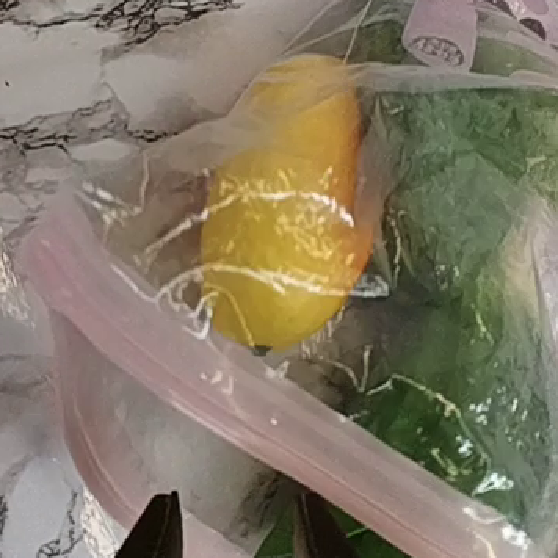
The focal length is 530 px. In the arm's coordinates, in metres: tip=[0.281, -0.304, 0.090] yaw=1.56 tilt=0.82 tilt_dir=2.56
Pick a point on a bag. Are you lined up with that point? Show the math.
Bag: pixel (339, 292)
Spot straight below the gripper: (126, 461)
Error right in the picture ≈ 0.052 m
Error up in the picture ≈ 0.051 m
Picture right, in the arm's axes = (cos(yaw), sin(yaw)) = (cos(1.56), sin(1.56)) = (0.011, 1.000)
Picture up, in the arm's axes = (-sin(yaw), cos(yaw)) = (-1.000, 0.011)
Move = error right × picture right + error up × picture up = 0.052 × (0.011, 1.000) + 0.051 × (-1.000, 0.011) = (-0.050, 0.053) m
Goal = tip + move = (0.281, -0.304) + (-0.050, 0.053) = (0.231, -0.251) m
Distance to move = √((-0.050)² + 0.053²) = 0.073 m
Lined up (within 0.02 m)? 0.073 ≥ 0.02, so no
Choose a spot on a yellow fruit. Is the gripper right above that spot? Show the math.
Yellow fruit: pixel (287, 246)
Spot straight below the gripper: (126, 461)
Error right in the picture ≈ 0.034 m
Error up in the picture ≈ 0.063 m
Picture right, in the arm's axes = (cos(yaw), sin(yaw)) = (cos(1.56), sin(1.56)) = (0.011, 1.000)
Picture up, in the arm's axes = (-sin(yaw), cos(yaw)) = (-1.000, 0.011)
Move = error right × picture right + error up × picture up = 0.034 × (0.011, 1.000) + 0.063 × (-1.000, 0.011) = (-0.063, 0.035) m
Goal = tip + move = (0.281, -0.304) + (-0.063, 0.035) = (0.218, -0.269) m
Distance to move = √((-0.063)² + 0.035²) = 0.072 m
Lined up (within 0.02 m)? 0.072 ≥ 0.02, so no
